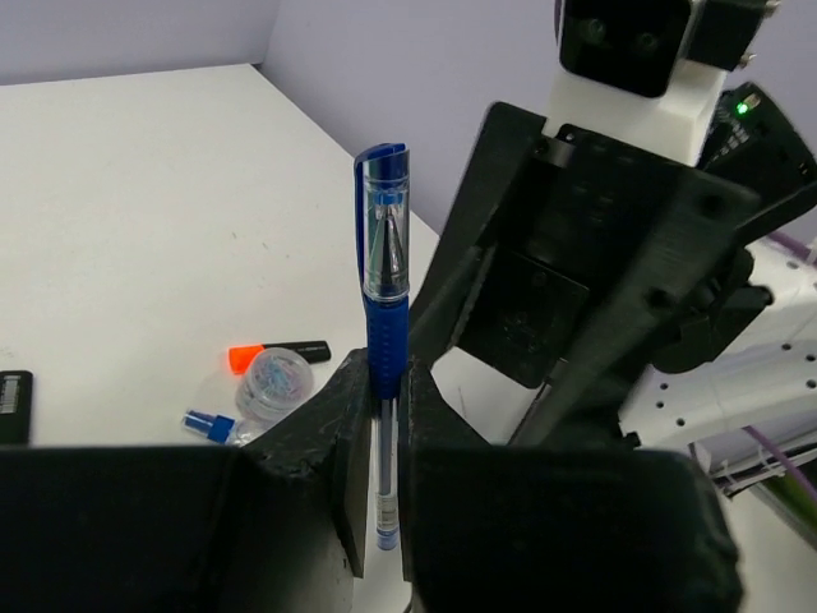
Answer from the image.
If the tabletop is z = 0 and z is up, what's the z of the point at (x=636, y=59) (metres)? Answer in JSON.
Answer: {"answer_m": 0.411}
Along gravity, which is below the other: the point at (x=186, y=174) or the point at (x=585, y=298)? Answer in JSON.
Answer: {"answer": "point at (x=186, y=174)"}
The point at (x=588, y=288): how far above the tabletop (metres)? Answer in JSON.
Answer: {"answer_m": 0.353}
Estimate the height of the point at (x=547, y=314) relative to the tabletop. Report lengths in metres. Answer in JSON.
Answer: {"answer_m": 0.335}
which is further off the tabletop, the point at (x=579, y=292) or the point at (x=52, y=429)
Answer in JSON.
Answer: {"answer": "point at (x=579, y=292)"}
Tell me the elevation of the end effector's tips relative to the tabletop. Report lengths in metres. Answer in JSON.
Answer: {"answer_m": 0.323}
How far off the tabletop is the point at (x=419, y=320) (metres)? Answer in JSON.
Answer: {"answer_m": 0.327}
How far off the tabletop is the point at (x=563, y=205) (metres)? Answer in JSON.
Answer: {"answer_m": 0.365}
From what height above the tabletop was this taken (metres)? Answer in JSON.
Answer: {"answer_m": 0.435}
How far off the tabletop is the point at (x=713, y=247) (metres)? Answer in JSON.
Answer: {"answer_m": 0.389}
